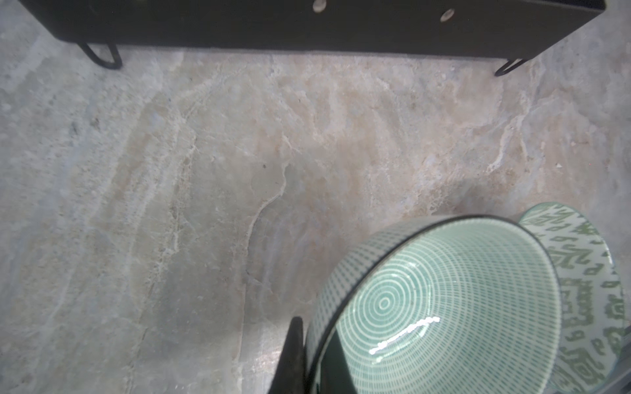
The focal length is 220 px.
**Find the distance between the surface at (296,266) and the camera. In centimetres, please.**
16.5 cm

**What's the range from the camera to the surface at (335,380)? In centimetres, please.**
6.2 cm

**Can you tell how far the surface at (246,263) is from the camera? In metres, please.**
0.157 m

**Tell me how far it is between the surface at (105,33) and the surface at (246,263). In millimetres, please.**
154 mm

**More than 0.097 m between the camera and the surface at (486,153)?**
yes

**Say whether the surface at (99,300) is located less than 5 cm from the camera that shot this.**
no

